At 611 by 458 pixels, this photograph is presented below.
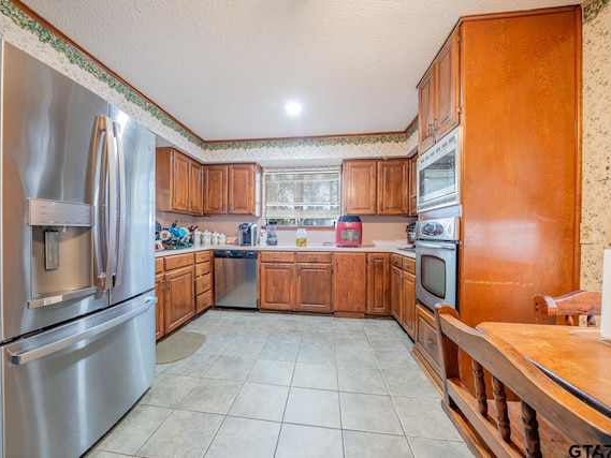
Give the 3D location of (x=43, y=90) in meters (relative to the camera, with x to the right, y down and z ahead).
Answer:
(-1.02, -0.54, 0.94)

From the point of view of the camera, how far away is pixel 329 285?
3123 mm

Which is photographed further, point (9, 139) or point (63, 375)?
point (63, 375)

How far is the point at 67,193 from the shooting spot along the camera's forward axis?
102 centimetres

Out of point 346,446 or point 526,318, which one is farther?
point 526,318

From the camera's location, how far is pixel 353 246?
11.2ft

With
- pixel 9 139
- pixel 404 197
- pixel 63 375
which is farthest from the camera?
pixel 404 197

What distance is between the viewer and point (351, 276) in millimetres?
3088

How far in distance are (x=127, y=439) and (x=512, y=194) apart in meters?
2.49

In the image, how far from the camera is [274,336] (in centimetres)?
251

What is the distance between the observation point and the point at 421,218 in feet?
7.25

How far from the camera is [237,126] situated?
10.2 feet

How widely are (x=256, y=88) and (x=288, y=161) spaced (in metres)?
1.38

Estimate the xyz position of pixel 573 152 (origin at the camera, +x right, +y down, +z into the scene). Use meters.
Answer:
(1.52, -0.43, 1.51)

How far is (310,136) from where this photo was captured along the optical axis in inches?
136

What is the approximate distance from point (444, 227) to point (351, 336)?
57.0 inches

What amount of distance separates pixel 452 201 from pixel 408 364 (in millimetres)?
1324

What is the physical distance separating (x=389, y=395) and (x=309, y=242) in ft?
8.01

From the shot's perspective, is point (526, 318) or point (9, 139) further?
point (526, 318)

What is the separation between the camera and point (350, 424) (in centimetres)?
142

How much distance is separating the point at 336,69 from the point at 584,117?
1.56m

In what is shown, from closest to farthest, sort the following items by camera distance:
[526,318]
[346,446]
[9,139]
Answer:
[9,139], [346,446], [526,318]

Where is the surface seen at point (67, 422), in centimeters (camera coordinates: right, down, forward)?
(-103, 83, 105)
